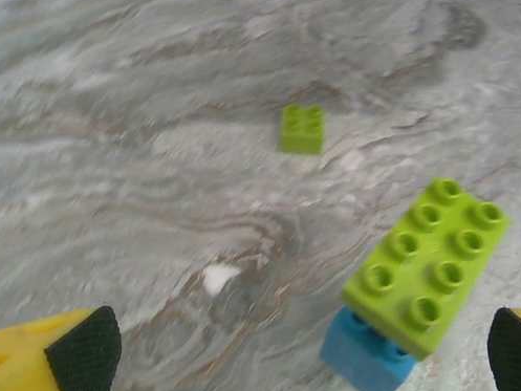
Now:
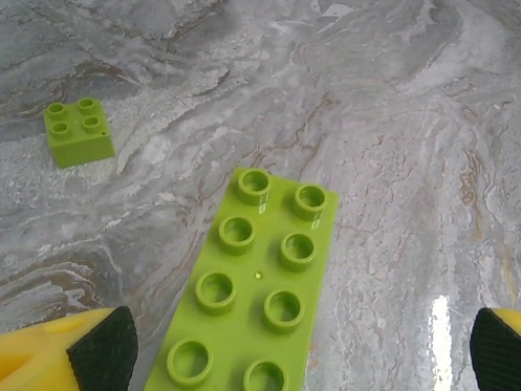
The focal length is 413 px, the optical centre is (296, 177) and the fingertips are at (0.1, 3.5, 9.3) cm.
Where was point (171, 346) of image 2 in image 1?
[368, 265]
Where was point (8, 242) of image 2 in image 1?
[235, 191]
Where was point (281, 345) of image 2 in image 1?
[440, 297]
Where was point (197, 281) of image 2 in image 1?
[393, 235]
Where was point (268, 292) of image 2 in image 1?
[440, 260]
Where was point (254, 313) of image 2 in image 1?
[426, 271]
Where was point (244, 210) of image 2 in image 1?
[435, 204]
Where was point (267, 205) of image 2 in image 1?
[452, 208]
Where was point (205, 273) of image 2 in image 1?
[401, 231]
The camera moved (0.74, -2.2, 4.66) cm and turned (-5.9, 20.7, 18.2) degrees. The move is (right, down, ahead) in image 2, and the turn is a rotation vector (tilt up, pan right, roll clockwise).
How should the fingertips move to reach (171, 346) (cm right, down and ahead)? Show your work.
In image 1: (368, 265)
Lens distortion: small
Without the rotation = (368, 265) rotated by (5.9, -20.7, -18.2) degrees = (236, 218)
Disparity in y = 218 - 346 = -128 px
Pixels from centre = 218 - 177 = 41 px
Depth = (focal length * move down - pixels from centre * move ahead) / disparity = (413 * (-2.2) - 41 * 4.66) / (-128) = (-908.6 - 191.06) / (-128) = -1099.66 / (-128) = 8.6 cm
Right of the camera = (x - centre x) * depth / focal length = (171 - 296) * 8.6 / 413 = -2.6 cm
Down from the camera = (y - centre y) * depth / focal length = (346 - 177) * 8.6 / 413 = 3.5 cm
Offset = (right, down, depth) - fingertips = (-2.6, 3.5, 8.6) - (0.1, 3.5, 9.3) = (-2.7, 0.0, -0.7) cm
Between the fingers? maybe
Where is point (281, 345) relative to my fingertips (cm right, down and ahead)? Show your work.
In image 1: (440, 297)
Lens distortion: small
Without the rotation = (440, 297) rotated by (5.9, -20.7, -18.2) degrees = (307, 222)
Disparity in y = 222 - 345 = -123 px
Pixels from centre = 222 - 177 = 45 px
Depth = (focal length * move down - pixels from centre * move ahead) / disparity = (413 * (-2.2) - 45 * 4.66) / (-123) = (-908.6 - 209.7) / (-123) = -1118.3 / (-123) = 9.1 cm
Right of the camera = (x - centre x) * depth / focal length = (281 - 296) * 9.1 / 413 = -0.3 cm
Down from the camera = (y - centre y) * depth / focal length = (345 - 177) * 9.1 / 413 = 3.7 cm
Offset = (right, down, depth) - fingertips = (-0.3, 3.7, 9.1) - (0.1, 3.5, 9.3) = (-0.4, 0.2, -0.2) cm
Between the fingers? yes
